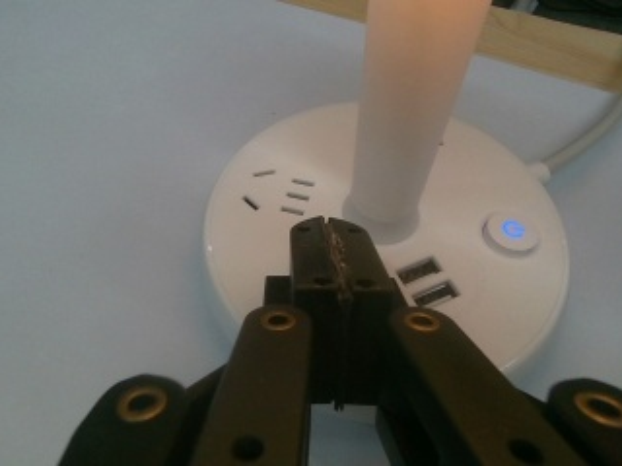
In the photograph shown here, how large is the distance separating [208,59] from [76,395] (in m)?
0.183

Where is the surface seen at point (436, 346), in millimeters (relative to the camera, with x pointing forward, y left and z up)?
(65, -19, -17)

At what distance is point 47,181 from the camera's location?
180 millimetres

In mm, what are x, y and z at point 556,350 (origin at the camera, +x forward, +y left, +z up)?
(145, -81, -39)

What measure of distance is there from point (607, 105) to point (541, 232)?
0.128 meters

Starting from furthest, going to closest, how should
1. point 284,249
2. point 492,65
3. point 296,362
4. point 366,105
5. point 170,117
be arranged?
point 492,65
point 170,117
point 284,249
point 366,105
point 296,362

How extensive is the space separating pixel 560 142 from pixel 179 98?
0.185 m

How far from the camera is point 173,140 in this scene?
197 mm

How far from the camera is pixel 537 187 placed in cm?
14.5

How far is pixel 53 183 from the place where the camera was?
0.590 ft

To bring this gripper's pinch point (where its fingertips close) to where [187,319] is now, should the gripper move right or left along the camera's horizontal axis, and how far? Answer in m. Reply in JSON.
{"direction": "left", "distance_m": 0.045}

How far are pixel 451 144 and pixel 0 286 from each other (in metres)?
0.176

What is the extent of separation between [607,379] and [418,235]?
76 mm

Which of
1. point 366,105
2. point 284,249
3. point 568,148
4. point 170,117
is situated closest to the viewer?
point 366,105

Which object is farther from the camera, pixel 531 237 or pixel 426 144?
pixel 531 237

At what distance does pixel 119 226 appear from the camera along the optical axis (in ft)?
0.551

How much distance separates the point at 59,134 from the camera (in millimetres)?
197

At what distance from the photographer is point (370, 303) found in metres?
0.074

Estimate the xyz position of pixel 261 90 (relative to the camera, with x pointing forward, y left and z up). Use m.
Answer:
(0.218, 0.026, 0.074)

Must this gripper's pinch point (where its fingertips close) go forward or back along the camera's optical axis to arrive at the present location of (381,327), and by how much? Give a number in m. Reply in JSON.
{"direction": "back", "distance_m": 0.039}

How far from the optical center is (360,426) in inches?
4.91

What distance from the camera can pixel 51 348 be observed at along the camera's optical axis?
13.8 centimetres

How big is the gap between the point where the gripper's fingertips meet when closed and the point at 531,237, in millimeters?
68

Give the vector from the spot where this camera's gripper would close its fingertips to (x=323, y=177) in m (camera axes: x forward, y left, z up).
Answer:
(0.033, -0.003, 0.025)

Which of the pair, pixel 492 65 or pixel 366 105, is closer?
pixel 366 105

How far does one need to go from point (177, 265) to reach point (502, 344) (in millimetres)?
112

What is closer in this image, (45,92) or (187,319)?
(187,319)
